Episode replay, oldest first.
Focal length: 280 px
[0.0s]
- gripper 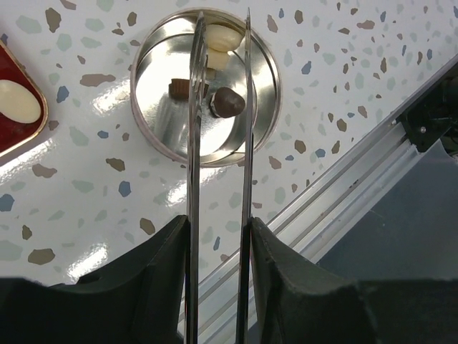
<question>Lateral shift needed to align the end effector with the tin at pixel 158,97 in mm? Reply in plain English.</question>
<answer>Approximately 65 millimetres to the left.</answer>
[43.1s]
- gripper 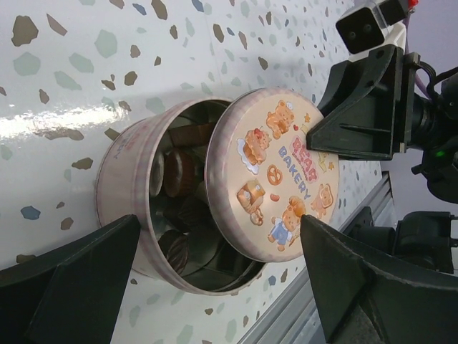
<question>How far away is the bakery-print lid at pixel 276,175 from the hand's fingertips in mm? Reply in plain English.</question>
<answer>It measures 59 millimetres.</answer>
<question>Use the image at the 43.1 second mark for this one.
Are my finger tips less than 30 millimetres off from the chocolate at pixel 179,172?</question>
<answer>no</answer>
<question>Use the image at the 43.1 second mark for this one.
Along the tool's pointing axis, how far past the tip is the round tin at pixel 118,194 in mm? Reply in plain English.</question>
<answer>The round tin at pixel 118,194 is 19 millimetres ahead.</answer>
